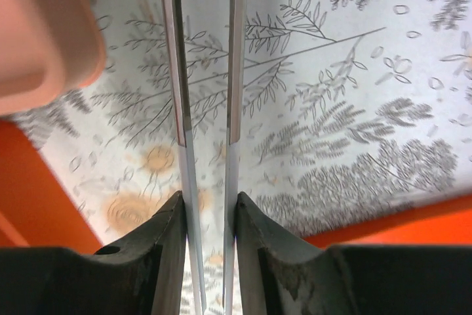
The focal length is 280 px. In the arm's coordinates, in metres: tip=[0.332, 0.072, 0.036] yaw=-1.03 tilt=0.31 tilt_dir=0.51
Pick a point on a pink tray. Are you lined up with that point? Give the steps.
Pink tray: pixel (18, 48)
Where the gripper would land: (211, 156)
Error right in the image ≈ -0.087 m
Error up in the image ≈ 0.071 m
Image right, in the arm's axes = (cos(yaw), sin(yaw)) = (cos(-1.03), sin(-1.03)) = (0.515, -0.857)
Image up, in the arm's axes = (-sin(yaw), cos(yaw)) = (0.857, 0.515)
Move = error right × image right + error up × image up = -0.087 × (0.515, -0.857) + 0.071 × (0.857, 0.515) = (0.016, 0.111) m
Target = tip + move = (0.332, 0.072) + (0.016, 0.111) = (0.348, 0.183) m
Distance to move = √(0.016² + 0.111²) = 0.112 m
Lined up (within 0.02 m)? 0.112 ≥ 0.02, so no
